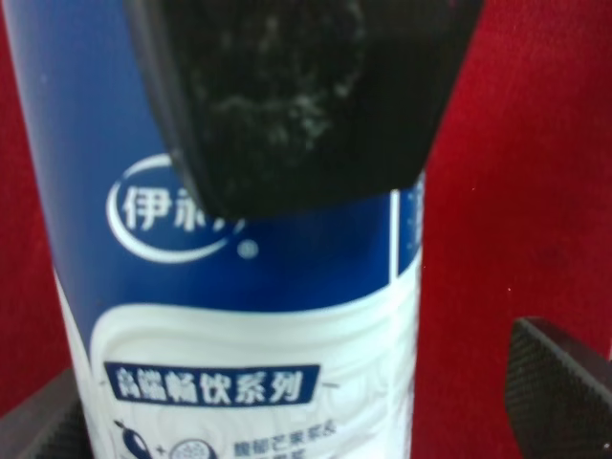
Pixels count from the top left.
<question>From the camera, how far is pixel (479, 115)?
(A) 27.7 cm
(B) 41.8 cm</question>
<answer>B</answer>
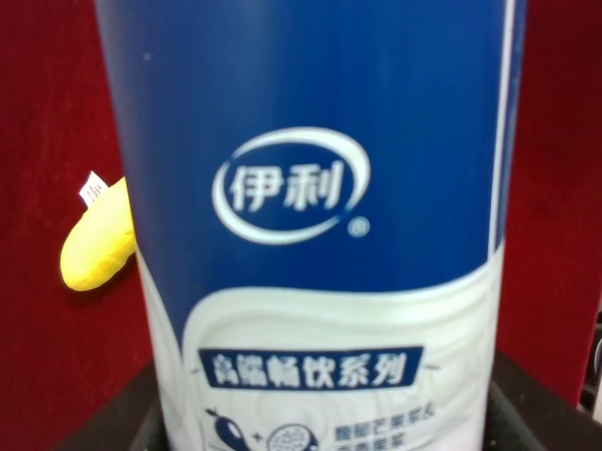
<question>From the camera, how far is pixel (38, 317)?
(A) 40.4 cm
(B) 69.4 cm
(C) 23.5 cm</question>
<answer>A</answer>
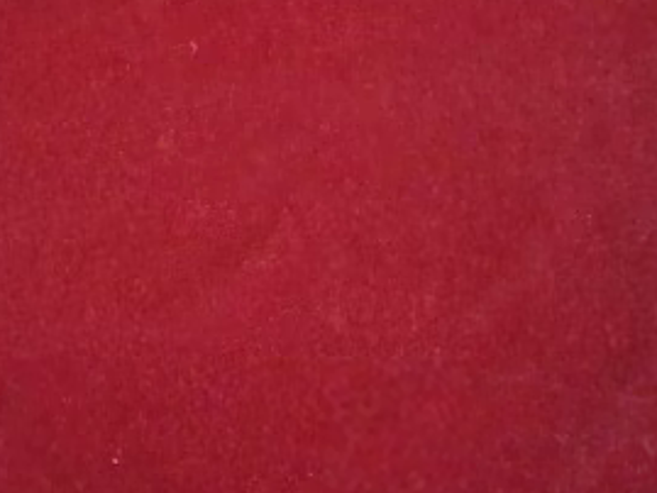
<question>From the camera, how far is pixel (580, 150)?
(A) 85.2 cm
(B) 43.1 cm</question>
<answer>B</answer>
